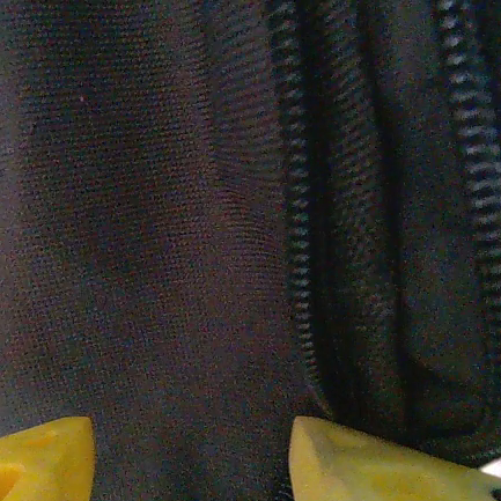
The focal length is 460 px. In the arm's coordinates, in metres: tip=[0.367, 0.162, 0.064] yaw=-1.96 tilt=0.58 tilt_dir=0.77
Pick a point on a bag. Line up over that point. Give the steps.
Bag: at (185, 225)
Going straight down, the gripper lands at: (229, 406)
Error right in the image ≈ -0.012 m
Error up in the image ≈ 0.043 m
Image right, in the arm's axes = (cos(yaw), sin(yaw)) = (cos(-1.96), sin(-1.96)) = (-0.379, -0.925)
Image up, in the arm's axes = (-sin(yaw), cos(yaw)) = (0.925, -0.379)
Move = error right × image right + error up × image up = -0.012 × (-0.379, -0.925) + 0.043 × (0.925, -0.379) = (0.044, -0.005) m
Goal = tip + move = (0.367, 0.162) + (0.044, -0.005) = (0.411, 0.157) m
Distance to move = √(0.044² + (-0.005)²) = 0.044 m
Lined up before the move (within 0.02 m)? 0.044 ≥ 0.02, so no
